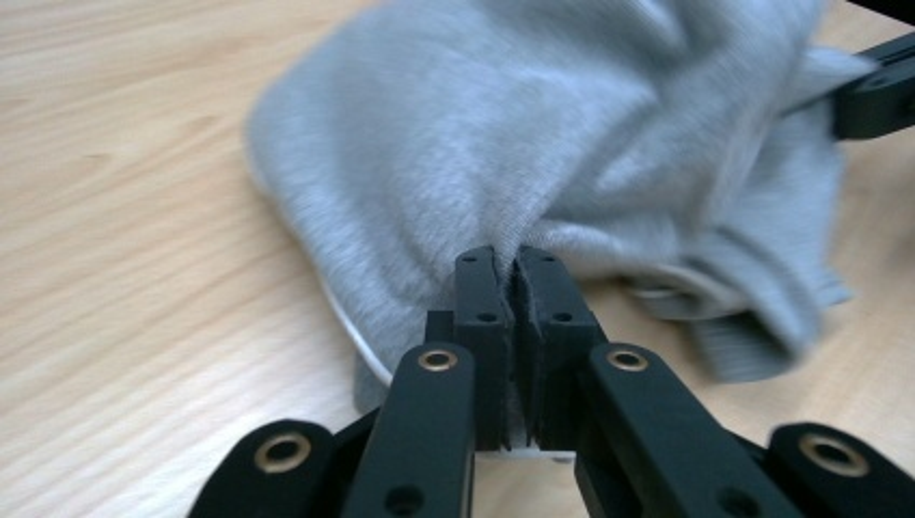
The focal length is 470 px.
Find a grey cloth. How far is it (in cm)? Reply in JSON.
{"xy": [519, 152], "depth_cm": 13.4}
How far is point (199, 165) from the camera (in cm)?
20.9
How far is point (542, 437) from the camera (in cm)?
8.2
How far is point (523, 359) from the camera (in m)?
0.088
